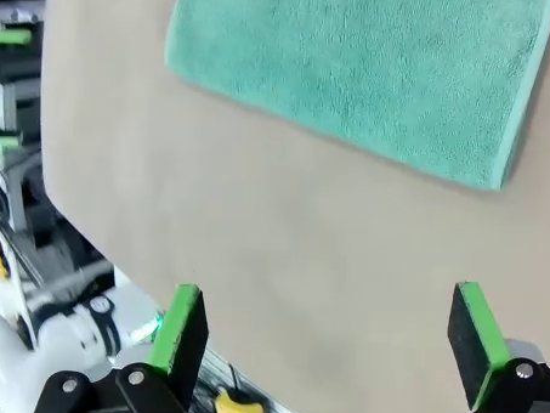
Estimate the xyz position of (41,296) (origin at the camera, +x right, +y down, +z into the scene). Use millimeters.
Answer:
(-1101, 431, 1851)

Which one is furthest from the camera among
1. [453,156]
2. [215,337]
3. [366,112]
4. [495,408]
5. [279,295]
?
[215,337]

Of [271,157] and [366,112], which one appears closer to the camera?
[366,112]

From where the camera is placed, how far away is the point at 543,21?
21.8 cm

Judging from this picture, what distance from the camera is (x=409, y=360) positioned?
356 millimetres

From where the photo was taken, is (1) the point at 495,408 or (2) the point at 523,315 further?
(2) the point at 523,315

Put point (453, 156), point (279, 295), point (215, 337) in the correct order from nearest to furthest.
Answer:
point (453, 156)
point (279, 295)
point (215, 337)

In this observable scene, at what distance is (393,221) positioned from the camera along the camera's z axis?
0.34 meters

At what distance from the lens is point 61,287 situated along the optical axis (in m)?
1.94

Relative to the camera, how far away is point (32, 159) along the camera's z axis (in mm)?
1563

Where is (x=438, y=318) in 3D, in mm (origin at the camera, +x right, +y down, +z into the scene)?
(130, 91, 328)

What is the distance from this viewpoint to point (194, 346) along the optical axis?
0.12 metres

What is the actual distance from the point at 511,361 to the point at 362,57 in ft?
0.86

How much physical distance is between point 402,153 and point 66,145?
60.3 cm

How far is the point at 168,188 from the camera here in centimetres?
52.1

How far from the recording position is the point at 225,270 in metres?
0.49

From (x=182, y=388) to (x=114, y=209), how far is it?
1.846ft

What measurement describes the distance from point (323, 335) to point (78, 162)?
49.5 centimetres

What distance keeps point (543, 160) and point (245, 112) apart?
0.26 metres

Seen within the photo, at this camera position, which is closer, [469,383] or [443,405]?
[469,383]

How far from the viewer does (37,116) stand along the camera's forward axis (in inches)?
58.55

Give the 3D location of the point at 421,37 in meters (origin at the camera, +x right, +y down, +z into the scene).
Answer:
(0.101, -0.118, 0.278)

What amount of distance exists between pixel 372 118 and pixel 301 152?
8.1 centimetres
